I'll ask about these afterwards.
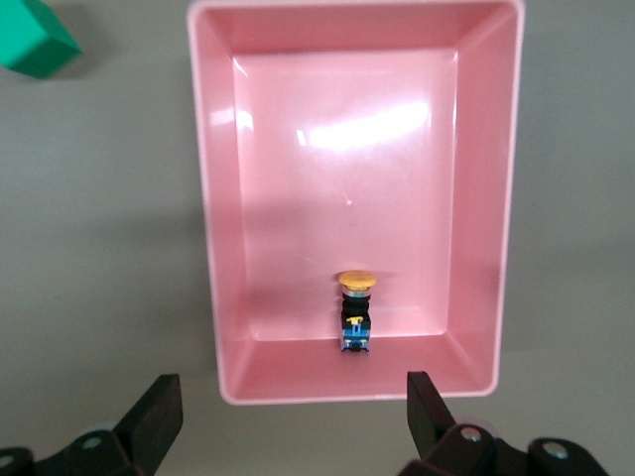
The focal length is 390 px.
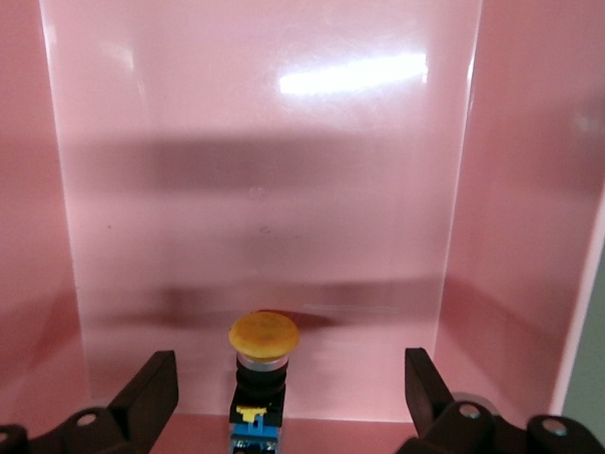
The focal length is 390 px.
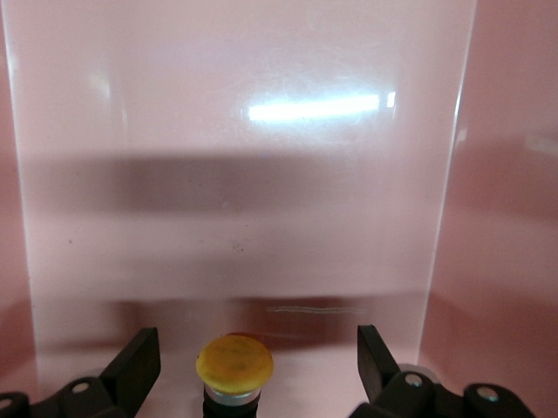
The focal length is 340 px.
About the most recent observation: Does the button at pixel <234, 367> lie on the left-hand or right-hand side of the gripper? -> left
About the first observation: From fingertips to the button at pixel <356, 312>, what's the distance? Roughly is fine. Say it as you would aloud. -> nine inches
